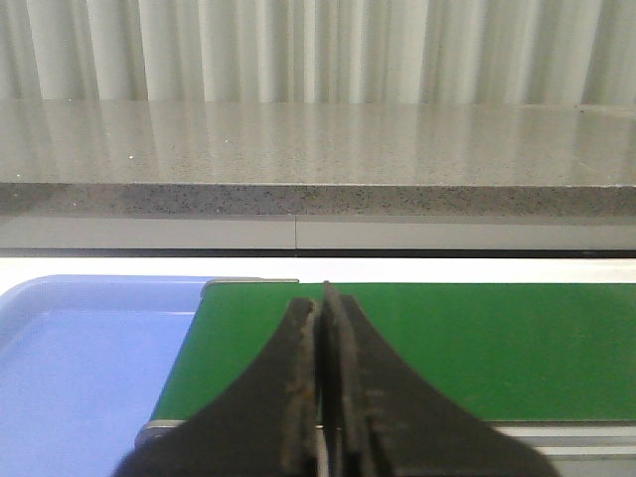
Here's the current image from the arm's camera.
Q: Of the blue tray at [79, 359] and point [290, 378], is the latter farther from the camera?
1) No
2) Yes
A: 1
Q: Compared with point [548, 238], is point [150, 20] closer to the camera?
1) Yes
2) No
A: 2
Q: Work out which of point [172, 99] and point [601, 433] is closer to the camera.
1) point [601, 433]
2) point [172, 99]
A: 1
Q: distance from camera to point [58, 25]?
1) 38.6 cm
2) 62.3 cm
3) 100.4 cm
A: 3
